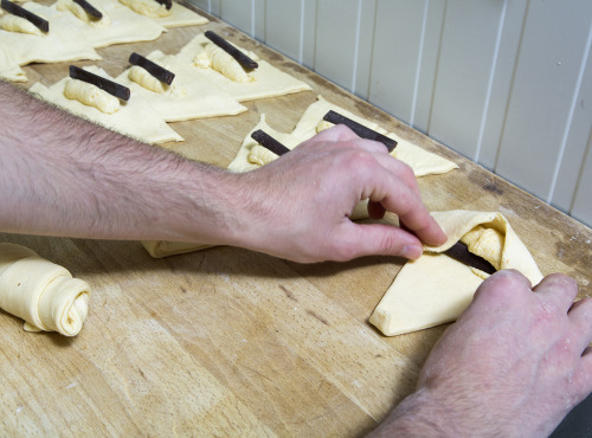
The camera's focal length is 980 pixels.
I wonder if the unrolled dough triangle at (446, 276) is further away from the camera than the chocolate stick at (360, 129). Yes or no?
no
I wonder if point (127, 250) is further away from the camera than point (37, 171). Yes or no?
yes
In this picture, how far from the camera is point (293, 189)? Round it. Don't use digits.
thirty inches
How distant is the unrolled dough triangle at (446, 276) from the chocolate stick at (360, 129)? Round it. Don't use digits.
eight inches
